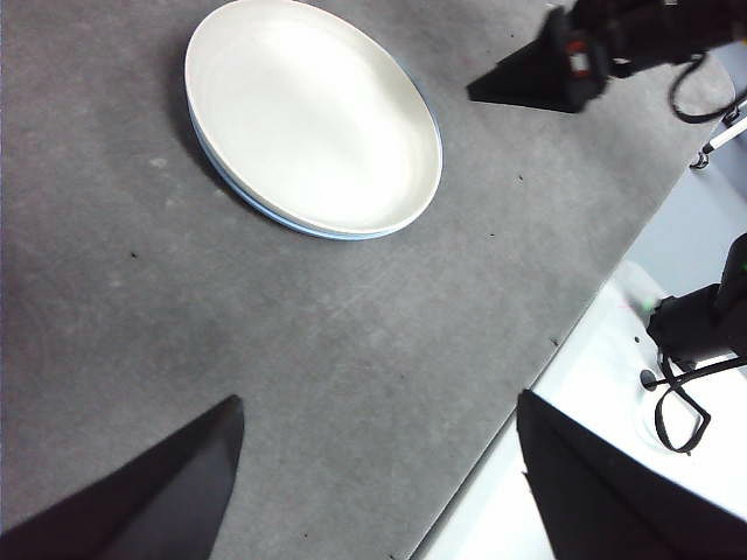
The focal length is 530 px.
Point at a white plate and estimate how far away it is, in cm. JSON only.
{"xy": [320, 128], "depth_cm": 42.4}
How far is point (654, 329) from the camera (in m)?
0.515
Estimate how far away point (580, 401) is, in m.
0.444
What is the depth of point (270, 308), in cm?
35.4
